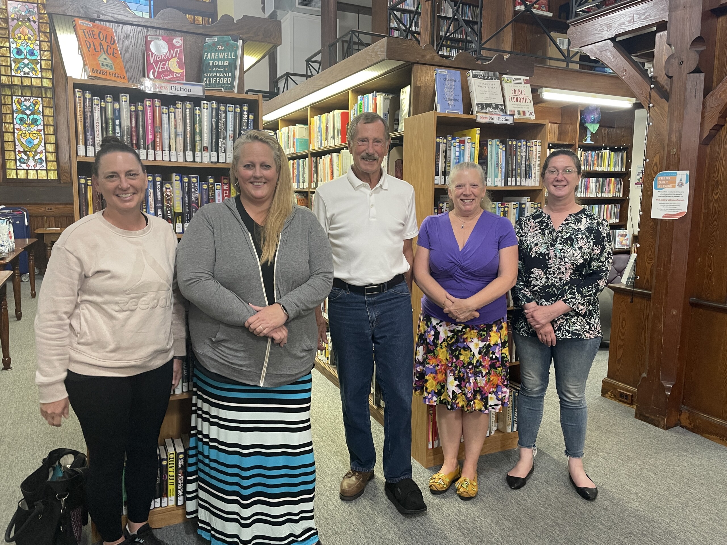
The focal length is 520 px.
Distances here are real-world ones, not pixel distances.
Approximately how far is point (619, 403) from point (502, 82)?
2.42m

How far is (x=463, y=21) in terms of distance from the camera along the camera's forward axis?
4.96m

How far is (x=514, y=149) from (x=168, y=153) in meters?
1.94

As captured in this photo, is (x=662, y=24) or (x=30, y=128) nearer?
(x=662, y=24)

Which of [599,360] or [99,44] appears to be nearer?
[99,44]

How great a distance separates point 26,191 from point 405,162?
28.0 ft

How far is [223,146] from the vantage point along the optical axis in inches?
90.8

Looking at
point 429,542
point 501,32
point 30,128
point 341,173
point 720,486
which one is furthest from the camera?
point 30,128

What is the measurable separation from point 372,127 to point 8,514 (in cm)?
236

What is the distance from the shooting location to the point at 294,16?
10.1m

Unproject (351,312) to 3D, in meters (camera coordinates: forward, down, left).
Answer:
(2.31, 0.18, 0.05)

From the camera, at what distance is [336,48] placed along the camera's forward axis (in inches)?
314

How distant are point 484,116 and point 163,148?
1709mm

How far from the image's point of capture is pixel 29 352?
4727 millimetres

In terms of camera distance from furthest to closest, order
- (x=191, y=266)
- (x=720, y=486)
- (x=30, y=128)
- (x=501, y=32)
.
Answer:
(x=30, y=128) → (x=501, y=32) → (x=720, y=486) → (x=191, y=266)

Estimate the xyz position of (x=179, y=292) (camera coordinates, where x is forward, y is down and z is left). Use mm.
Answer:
(1936, 74, 687)

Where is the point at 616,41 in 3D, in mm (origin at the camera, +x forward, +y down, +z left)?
(3619, -1613, -1762)

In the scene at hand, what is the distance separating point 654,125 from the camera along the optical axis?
11.1 feet

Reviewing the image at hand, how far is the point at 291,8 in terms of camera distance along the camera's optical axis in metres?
10.2

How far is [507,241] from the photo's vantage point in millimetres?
2371

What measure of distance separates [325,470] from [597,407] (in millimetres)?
2078

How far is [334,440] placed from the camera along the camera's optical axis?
10.3 feet

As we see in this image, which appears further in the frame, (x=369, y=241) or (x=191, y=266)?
(x=369, y=241)
